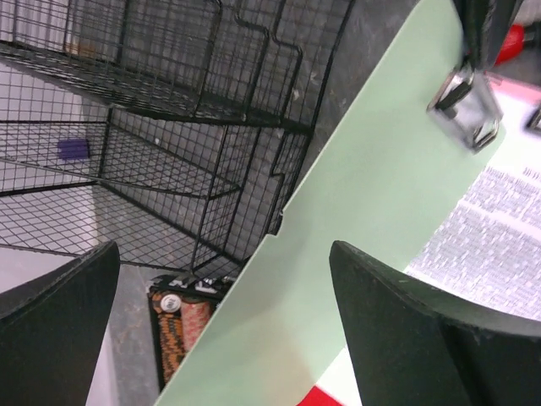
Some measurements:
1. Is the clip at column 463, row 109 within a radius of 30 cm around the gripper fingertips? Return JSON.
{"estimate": true}
